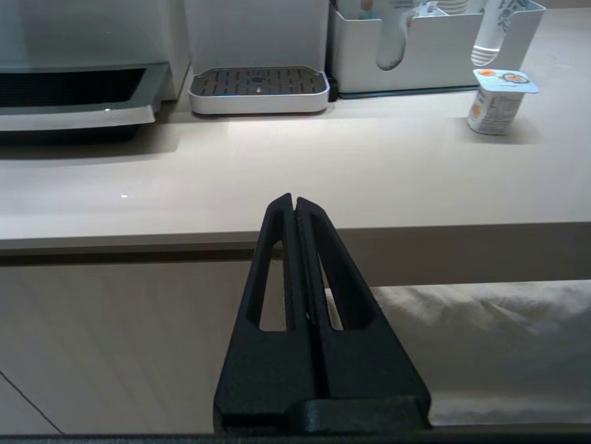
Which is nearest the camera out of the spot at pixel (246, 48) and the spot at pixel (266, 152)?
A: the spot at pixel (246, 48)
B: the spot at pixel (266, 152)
B: the spot at pixel (266, 152)
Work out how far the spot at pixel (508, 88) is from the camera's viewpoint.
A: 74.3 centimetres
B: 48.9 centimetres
B: 48.9 centimetres
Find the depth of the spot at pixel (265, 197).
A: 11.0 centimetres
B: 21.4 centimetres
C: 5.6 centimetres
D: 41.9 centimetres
D: 41.9 centimetres
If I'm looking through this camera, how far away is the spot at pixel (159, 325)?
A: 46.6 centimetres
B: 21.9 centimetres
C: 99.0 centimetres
A: 46.6 centimetres
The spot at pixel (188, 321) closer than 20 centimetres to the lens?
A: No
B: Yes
A: No
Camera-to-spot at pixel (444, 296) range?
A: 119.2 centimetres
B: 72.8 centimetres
B: 72.8 centimetres
